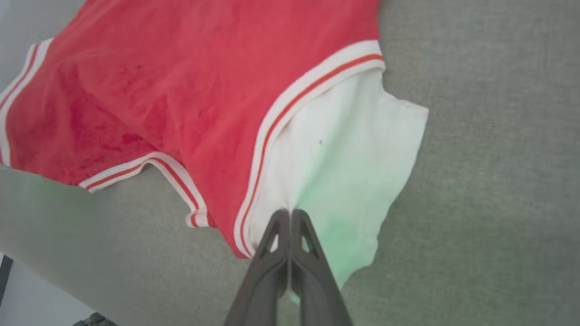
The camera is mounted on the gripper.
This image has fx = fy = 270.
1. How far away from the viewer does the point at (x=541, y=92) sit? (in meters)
0.158 meters or so.
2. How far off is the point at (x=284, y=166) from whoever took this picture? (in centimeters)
13.7 centimeters from the camera.
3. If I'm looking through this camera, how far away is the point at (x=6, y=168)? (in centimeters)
Roughly 32.3 centimeters.
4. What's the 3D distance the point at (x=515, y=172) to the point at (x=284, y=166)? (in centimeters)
That's roughly 13.3 centimeters.
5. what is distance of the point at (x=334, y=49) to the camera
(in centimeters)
16.5 centimeters from the camera.
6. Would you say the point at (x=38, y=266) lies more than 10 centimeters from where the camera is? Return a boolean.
true
